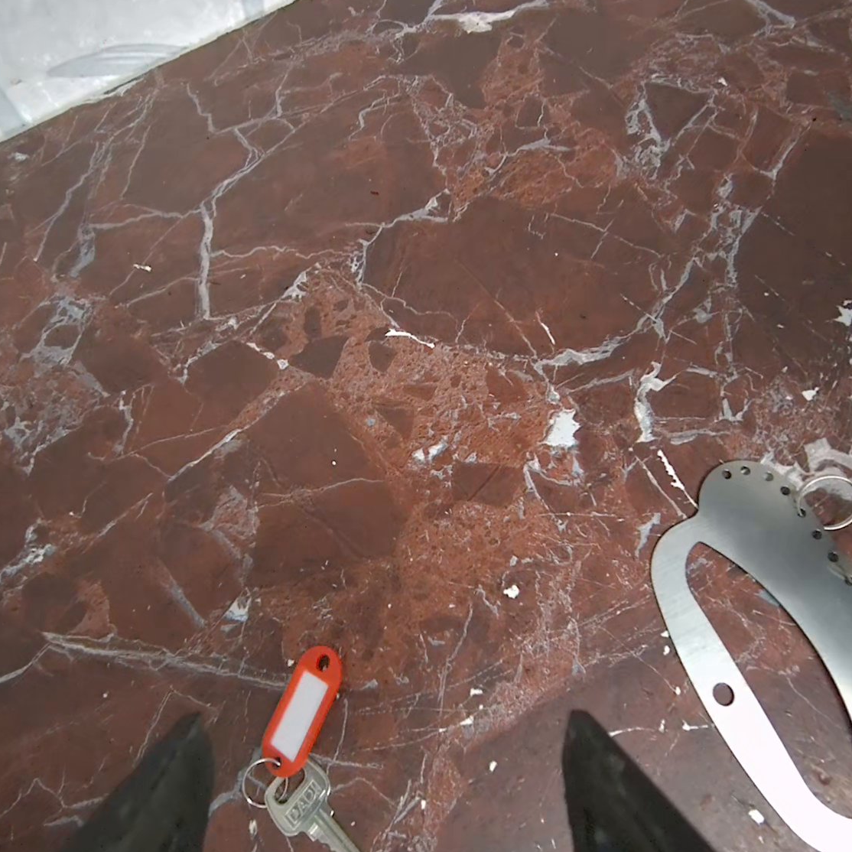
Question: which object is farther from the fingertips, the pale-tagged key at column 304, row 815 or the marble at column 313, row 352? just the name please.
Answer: The marble.

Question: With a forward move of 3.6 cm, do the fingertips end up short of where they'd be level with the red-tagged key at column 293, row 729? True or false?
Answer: True.

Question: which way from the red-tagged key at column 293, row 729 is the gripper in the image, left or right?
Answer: Right.

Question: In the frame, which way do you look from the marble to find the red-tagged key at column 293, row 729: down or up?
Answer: Down.

